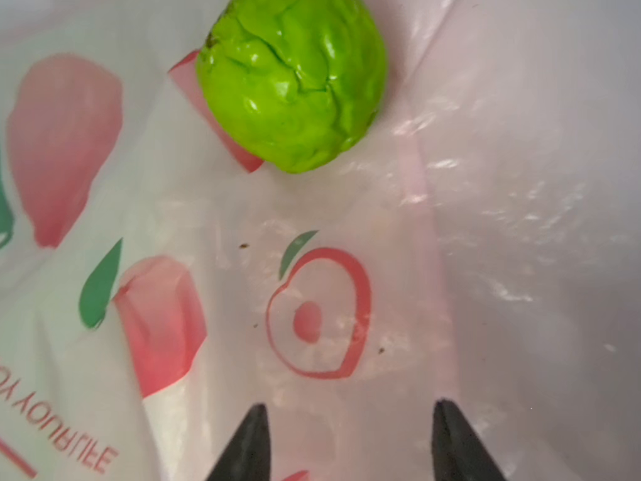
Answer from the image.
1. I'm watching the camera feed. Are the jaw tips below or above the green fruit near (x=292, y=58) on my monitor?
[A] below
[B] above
A
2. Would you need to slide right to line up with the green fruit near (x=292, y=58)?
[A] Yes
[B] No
B
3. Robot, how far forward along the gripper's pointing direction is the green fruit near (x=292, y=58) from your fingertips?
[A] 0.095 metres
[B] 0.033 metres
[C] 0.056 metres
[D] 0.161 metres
A
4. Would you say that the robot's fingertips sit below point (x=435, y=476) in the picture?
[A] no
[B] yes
A
